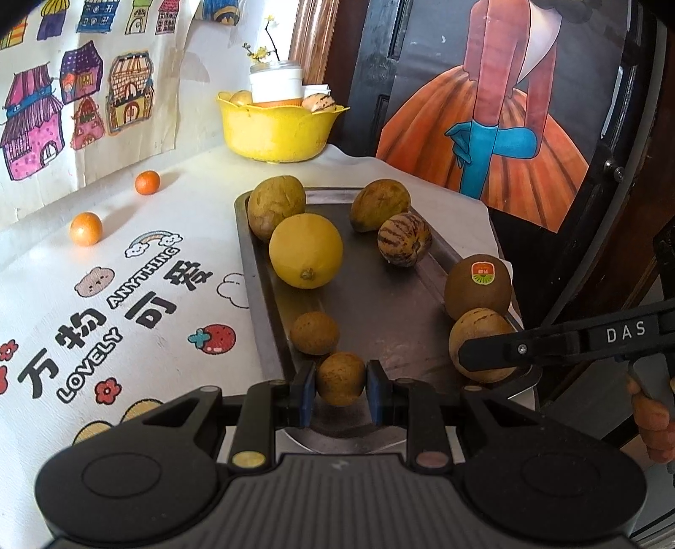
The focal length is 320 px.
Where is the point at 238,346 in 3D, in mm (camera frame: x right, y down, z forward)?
(-64, 34, 191)

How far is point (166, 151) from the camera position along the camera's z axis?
1.258ft

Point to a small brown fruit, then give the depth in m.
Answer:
(341, 378), 0.138 m

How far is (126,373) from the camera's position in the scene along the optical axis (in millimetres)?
153

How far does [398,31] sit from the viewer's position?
0.552 meters

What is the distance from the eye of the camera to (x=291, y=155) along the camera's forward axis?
44.1cm

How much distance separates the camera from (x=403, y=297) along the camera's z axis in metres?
0.260

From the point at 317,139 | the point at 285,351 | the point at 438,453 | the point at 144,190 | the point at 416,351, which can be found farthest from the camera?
the point at 317,139

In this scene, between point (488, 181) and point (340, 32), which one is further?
point (488, 181)

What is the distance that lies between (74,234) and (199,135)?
0.306m

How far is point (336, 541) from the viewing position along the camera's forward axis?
0.038 metres

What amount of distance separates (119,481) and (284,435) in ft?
0.377

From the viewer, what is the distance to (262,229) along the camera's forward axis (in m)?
0.266

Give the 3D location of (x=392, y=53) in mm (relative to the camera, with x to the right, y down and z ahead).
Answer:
(129, -582, 595)

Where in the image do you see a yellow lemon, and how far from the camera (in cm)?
(306, 251), 21.5 cm

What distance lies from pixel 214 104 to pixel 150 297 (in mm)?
405

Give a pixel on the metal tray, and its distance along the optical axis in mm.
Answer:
[380,295], 258 mm

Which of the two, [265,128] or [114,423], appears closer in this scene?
[114,423]

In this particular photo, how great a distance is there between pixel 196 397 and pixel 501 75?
86.8 cm

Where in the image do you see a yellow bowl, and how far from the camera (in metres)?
[274,130], 0.394 metres

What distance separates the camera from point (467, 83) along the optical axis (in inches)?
23.67
